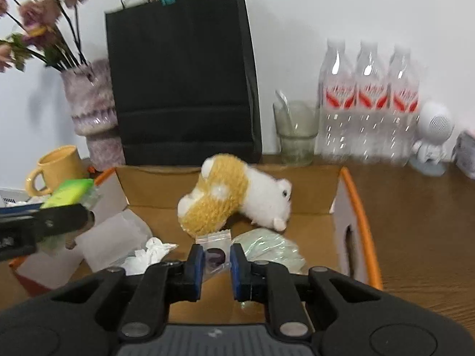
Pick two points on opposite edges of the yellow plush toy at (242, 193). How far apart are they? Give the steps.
Actual size ≈ 13.0 cm
Endpoints: (182, 197), (290, 190)
Size in pixels = √((290 - 182)² + (197 - 190)²) = 108 px
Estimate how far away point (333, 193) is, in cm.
32.7
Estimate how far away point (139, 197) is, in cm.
41.2
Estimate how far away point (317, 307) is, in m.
0.076
